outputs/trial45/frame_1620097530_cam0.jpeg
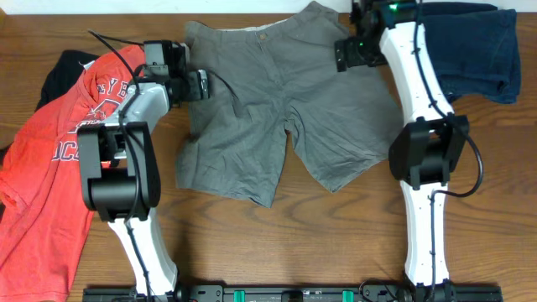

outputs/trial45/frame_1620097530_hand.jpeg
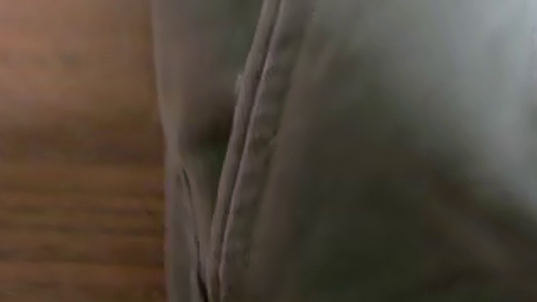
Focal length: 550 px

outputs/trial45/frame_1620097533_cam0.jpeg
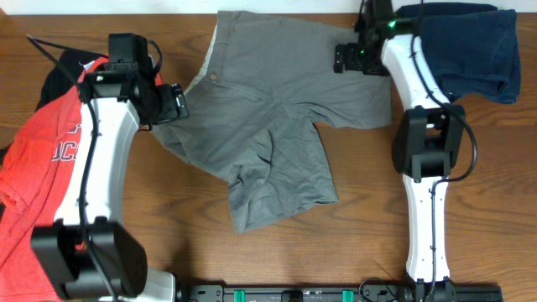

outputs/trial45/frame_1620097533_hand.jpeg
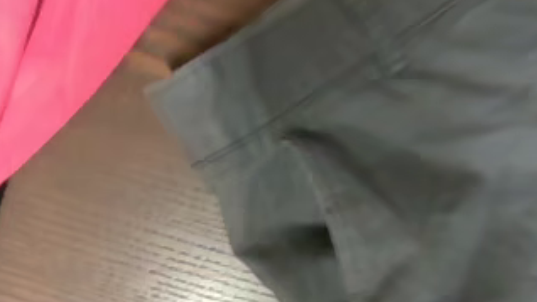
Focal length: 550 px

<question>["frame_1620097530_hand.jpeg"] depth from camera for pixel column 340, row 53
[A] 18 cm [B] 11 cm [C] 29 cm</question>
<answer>[B] 11 cm</answer>
